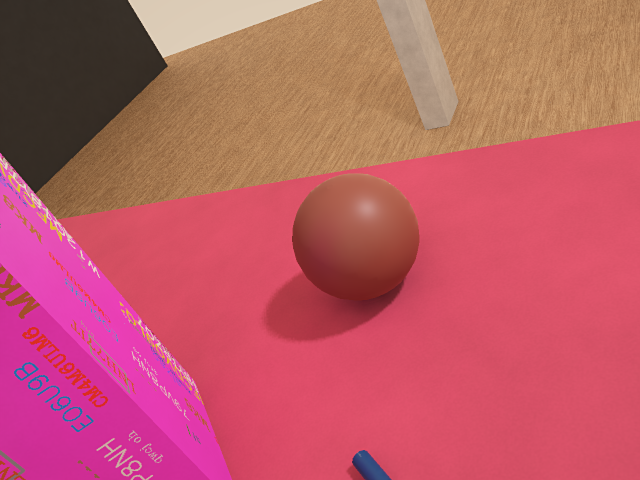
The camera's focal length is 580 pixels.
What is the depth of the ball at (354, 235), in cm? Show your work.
Physical size: about 4.1 cm
Opposite edges: (305, 198), (406, 275)
Apparent size = sqrt((406 - 305)^2 + (275 - 198)^2) = 127 px
Depth = focal length * physical size / apparent size = 580 * 4.1 / 127 = 18.7 cm
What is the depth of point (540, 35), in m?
2.55
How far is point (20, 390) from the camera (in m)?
0.12
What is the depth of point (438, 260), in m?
0.20
